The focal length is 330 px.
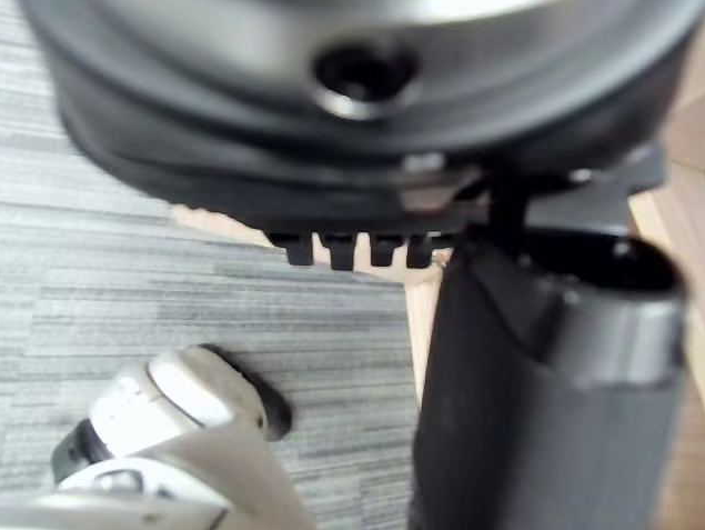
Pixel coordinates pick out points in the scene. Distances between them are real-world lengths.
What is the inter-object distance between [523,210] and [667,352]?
22 mm

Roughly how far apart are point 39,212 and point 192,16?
25.86 inches

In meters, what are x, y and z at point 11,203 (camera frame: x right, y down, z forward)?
(-0.501, -0.089, 0.505)

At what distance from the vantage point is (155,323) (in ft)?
1.636

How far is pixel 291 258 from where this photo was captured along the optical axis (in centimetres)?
11.8

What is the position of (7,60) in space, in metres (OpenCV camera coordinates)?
(-0.594, -0.352, 0.587)

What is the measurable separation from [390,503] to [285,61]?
612 millimetres

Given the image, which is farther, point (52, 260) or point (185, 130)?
point (52, 260)

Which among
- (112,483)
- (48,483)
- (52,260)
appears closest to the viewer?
(112,483)

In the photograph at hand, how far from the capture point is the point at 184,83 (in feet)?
0.124

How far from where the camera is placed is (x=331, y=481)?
48.5 centimetres

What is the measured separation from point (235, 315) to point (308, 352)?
132 mm

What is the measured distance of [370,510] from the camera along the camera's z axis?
486mm

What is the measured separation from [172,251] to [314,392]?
1.060 ft

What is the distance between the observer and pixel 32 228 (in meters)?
0.500

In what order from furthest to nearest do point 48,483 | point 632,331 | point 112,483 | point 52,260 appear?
point 52,260
point 48,483
point 112,483
point 632,331

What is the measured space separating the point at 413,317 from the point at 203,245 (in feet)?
1.290

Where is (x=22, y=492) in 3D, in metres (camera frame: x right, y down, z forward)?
(-0.395, 0.272, 0.383)

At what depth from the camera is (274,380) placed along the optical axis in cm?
51.6

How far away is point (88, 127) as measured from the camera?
1.72 inches

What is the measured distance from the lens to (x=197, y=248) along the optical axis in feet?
1.840

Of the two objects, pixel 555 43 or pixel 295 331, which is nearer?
pixel 555 43

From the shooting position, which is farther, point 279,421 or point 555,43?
point 279,421
